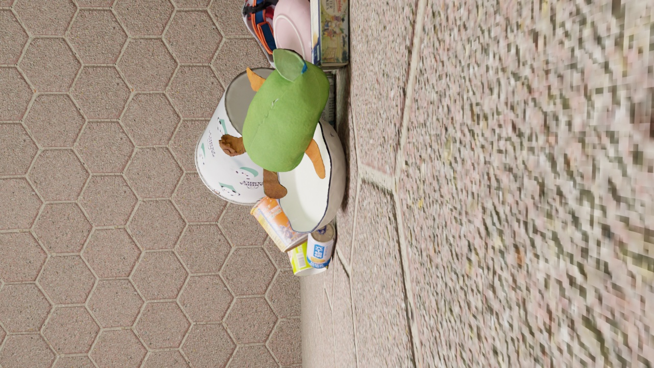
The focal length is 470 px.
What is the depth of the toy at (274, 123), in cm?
72.9
